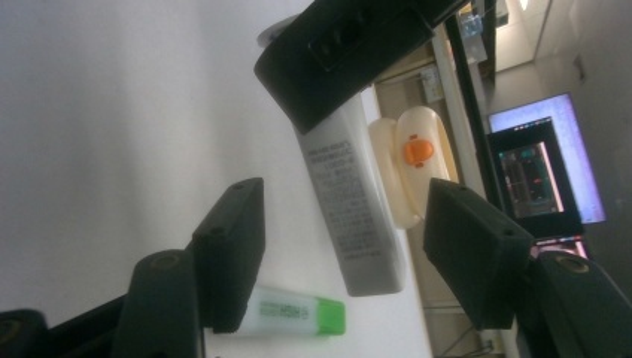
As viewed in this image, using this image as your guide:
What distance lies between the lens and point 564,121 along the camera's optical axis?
3.907m

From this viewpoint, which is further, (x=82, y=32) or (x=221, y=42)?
(x=221, y=42)

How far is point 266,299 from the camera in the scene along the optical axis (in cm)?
16.6

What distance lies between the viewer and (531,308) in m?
0.065

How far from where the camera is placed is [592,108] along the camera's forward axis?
12.201 ft

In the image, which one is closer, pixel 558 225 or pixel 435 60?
pixel 435 60

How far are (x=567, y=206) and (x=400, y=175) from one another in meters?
1.885

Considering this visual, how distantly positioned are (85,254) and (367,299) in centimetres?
25.3

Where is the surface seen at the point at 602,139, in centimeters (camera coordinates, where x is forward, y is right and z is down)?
(364.0, 325.2, -44.8)

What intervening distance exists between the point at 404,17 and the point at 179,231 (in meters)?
0.127

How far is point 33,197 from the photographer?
10.4cm

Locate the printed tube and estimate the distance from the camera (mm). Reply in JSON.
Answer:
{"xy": [358, 209], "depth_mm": 100}

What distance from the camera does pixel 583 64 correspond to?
148.04 inches

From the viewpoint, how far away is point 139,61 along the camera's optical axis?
149mm

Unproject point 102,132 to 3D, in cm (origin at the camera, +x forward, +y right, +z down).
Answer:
(12.7, -8.4, -1.9)

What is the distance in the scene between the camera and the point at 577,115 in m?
3.971

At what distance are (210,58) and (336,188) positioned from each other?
13.8 centimetres

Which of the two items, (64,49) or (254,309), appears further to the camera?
(254,309)
